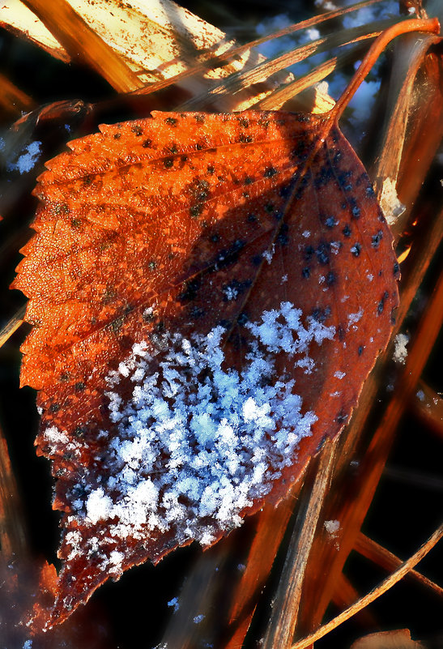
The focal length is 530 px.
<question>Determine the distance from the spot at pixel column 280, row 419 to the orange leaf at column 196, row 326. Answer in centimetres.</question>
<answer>0.9 centimetres</answer>
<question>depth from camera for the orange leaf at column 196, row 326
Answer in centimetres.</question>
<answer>4.0 centimetres.</answer>
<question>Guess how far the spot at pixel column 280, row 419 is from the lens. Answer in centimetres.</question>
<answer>Looks like 3.9 centimetres.</answer>
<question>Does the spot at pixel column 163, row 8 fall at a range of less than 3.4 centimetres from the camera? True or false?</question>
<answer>false</answer>
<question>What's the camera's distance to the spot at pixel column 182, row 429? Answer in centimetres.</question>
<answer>Approximately 4.0 centimetres.</answer>
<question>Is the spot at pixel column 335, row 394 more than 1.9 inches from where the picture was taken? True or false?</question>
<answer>false</answer>
